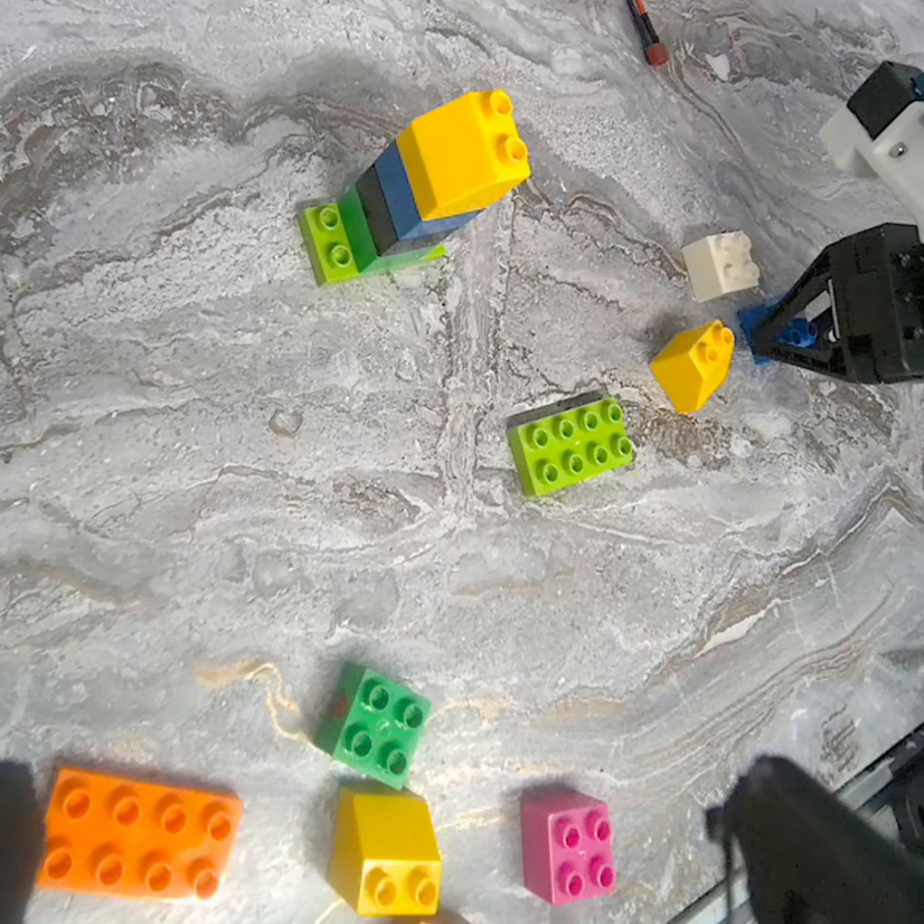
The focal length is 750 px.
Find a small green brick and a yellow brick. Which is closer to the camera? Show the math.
Small green brick: at (575, 444), depth ≈ 35.8 cm
Yellow brick: at (462, 150), depth ≈ 26.6 cm
Compare the depths: 26.6 < 35.8
Closer: yellow brick
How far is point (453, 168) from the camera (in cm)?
26.7
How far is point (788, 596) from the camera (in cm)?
41.6
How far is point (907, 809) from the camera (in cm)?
41.4
